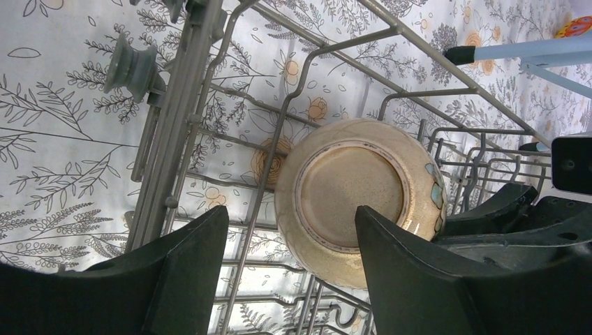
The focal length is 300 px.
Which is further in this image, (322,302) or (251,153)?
(322,302)

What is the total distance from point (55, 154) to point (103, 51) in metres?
0.06

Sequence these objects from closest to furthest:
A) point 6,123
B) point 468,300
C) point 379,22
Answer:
1. point 468,300
2. point 6,123
3. point 379,22

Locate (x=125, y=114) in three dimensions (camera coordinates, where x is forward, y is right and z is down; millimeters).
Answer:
(168, -97, -32)

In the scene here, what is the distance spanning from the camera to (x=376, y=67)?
26.8 centimetres

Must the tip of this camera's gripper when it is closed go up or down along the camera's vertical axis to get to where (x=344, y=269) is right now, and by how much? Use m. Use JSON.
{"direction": "down", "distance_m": 0.034}

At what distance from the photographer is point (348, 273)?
0.526 feet

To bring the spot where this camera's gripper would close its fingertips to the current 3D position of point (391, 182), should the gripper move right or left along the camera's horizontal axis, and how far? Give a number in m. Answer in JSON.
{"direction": "right", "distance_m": 0.050}

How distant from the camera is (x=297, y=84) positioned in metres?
0.23

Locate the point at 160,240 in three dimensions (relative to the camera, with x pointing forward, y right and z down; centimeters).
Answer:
(9.6, -4.4, 2.2)

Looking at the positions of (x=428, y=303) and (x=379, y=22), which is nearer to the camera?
(x=428, y=303)

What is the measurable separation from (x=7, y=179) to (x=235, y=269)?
14.1cm

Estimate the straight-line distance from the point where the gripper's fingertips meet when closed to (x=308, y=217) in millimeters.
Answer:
14

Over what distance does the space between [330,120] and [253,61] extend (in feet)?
0.26

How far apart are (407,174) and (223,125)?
0.12m

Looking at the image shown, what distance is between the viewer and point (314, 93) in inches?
9.27

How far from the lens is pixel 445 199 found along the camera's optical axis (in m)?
0.17

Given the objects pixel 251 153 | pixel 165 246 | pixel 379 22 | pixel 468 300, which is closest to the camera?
pixel 468 300

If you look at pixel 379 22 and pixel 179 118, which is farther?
pixel 379 22

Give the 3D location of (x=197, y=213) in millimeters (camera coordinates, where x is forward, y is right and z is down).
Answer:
(200, -66, 28)

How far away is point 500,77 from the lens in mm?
396

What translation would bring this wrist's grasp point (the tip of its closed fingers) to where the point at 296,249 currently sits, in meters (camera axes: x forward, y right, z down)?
(0.022, 0.002, 0.026)

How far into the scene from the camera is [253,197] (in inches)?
8.68

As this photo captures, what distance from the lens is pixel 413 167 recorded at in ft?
0.50

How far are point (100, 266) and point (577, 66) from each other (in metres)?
0.77

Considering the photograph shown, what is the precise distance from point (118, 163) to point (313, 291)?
0.19 metres

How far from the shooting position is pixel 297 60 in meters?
0.22
